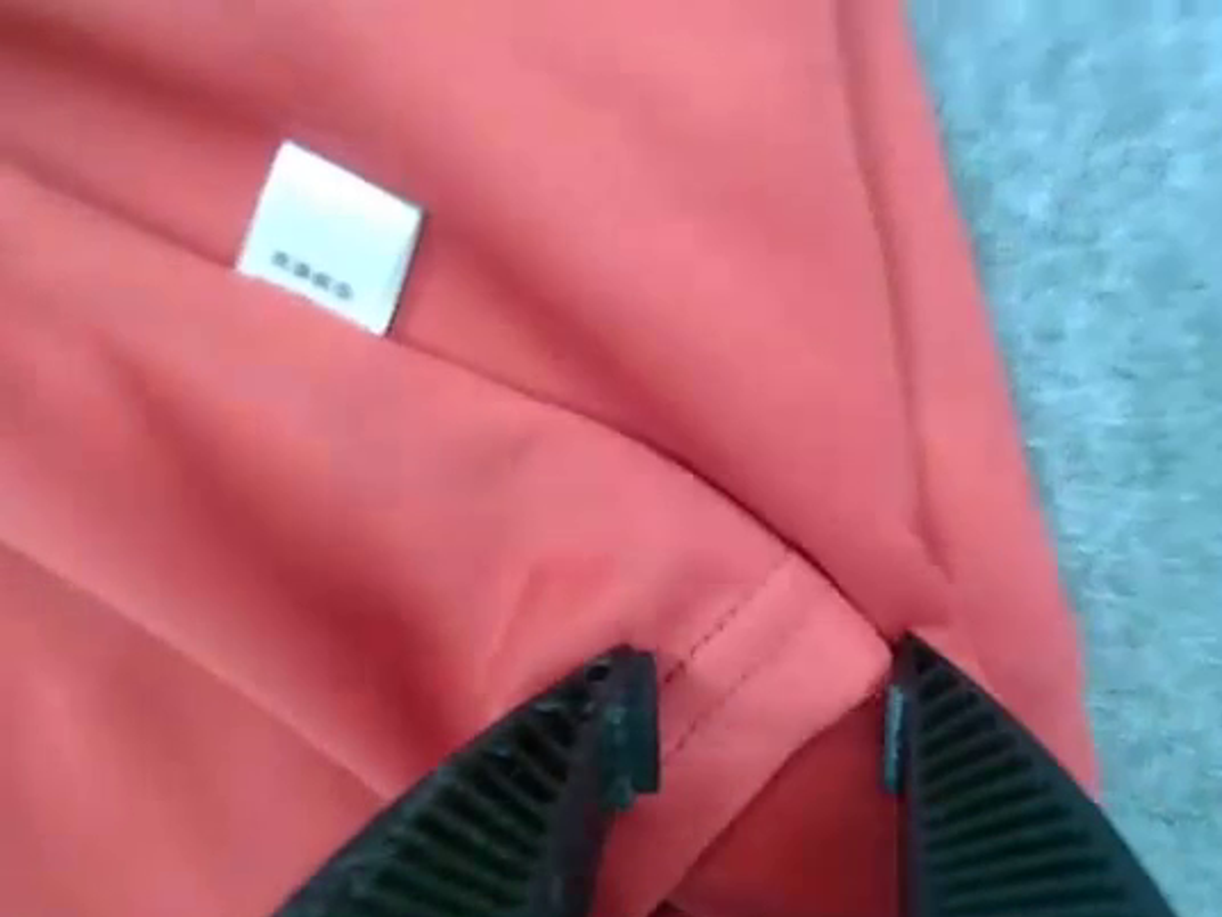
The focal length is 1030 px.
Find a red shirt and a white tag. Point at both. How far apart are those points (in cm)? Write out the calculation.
Red shirt: at (459, 505), depth ≈ 13.2 cm
White tag: at (331, 236), depth ≈ 12.4 cm
Difference across the image ≈ 3.4 cm
Depth difference = 13.2 - 12.4 = 0.8 cm
Straight-line distance = √(difference across the image² + depth difference²) = √(3.4² + 0.8²) = 3.5 cm
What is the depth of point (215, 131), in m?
0.121
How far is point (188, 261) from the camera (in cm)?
12.5
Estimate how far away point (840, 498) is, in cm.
12.8
